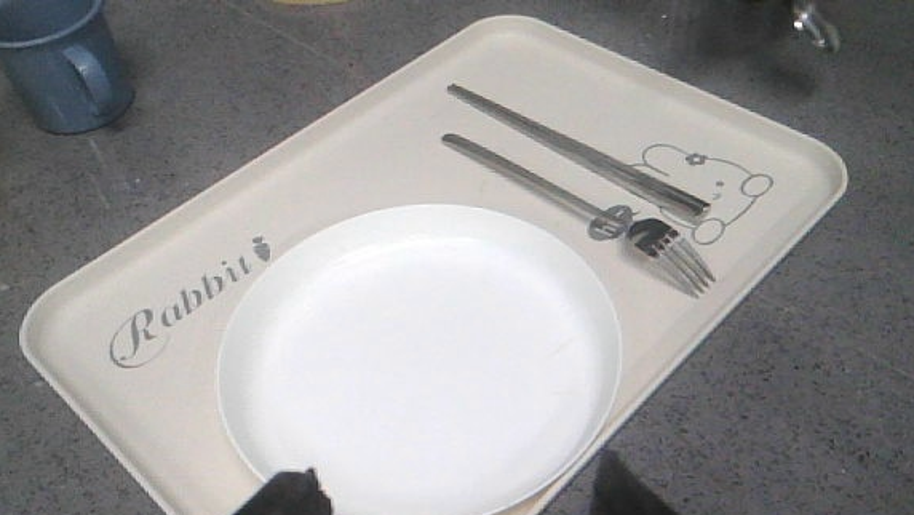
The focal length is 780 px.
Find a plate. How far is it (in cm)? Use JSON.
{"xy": [422, 355], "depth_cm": 37.4}
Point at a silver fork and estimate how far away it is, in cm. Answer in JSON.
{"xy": [651, 235], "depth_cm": 39.7}
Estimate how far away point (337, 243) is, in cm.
40.8
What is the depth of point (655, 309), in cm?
38.7
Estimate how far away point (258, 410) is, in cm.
35.5
